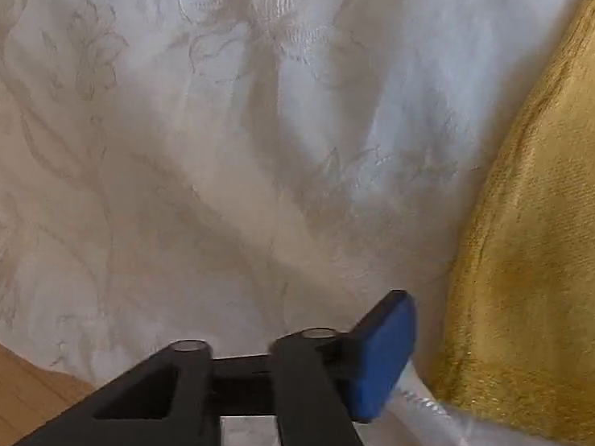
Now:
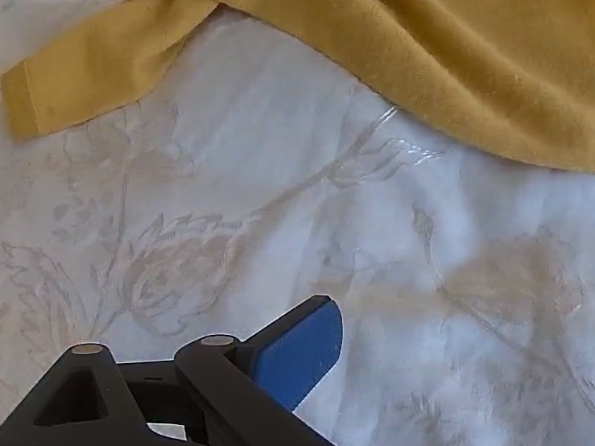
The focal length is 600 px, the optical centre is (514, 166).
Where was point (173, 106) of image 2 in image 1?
out of view
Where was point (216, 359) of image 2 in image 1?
on the gripper
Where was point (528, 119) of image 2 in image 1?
out of view
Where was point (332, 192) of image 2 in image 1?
out of view
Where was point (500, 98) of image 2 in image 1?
out of view
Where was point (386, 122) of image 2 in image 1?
out of view
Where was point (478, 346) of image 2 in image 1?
out of view
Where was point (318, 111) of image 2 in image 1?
out of view
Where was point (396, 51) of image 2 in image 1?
out of view
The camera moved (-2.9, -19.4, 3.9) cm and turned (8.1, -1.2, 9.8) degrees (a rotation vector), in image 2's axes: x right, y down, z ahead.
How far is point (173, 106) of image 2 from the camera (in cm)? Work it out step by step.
In image 1: out of view, so can't triangulate
Depth by eye ≈ 24.8 cm
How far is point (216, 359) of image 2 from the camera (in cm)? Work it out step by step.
In image 1: it moves with the camera, so can't triangulate
Depth by eye ≈ 8.7 cm
